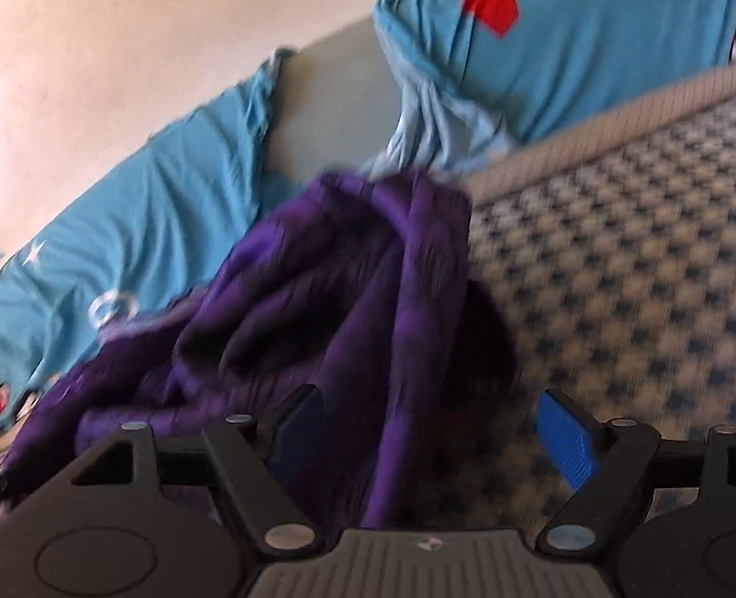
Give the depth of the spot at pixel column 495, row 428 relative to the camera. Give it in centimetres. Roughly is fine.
Around 24 centimetres.
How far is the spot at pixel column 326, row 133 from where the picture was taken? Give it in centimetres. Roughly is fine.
Around 39 centimetres.
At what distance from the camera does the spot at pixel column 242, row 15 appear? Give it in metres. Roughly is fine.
Around 0.40 metres.
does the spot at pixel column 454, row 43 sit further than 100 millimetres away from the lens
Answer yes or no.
Yes.
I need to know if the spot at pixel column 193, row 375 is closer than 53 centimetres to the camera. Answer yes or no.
Yes.
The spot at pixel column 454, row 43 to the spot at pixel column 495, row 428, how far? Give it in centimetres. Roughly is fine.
Around 30 centimetres.
